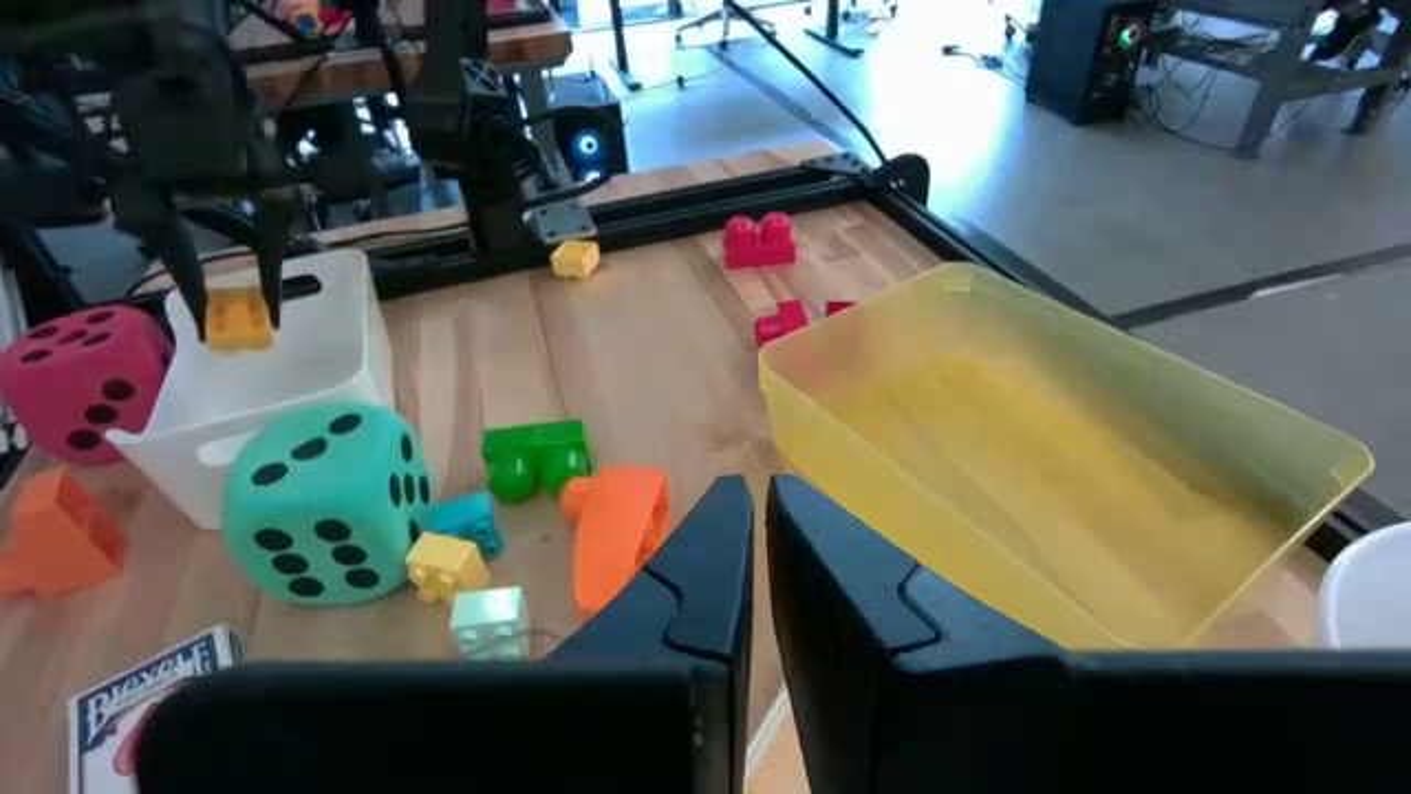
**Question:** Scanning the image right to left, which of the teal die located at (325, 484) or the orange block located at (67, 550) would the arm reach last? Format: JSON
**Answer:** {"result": "the orange block"}

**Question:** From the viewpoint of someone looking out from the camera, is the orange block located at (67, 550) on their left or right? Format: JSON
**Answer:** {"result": "left"}

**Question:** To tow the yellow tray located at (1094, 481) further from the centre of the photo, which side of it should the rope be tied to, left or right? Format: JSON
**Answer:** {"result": "right"}

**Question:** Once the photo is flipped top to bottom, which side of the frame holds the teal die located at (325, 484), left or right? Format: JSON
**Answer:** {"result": "left"}

